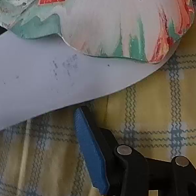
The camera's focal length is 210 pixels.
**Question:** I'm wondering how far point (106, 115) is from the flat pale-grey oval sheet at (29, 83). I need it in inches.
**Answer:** 2.1 in

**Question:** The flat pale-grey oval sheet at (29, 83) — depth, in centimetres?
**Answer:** 12.9 cm

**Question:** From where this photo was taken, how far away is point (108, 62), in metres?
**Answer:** 0.124 m

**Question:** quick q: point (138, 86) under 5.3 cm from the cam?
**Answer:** no

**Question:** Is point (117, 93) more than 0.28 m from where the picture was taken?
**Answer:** no

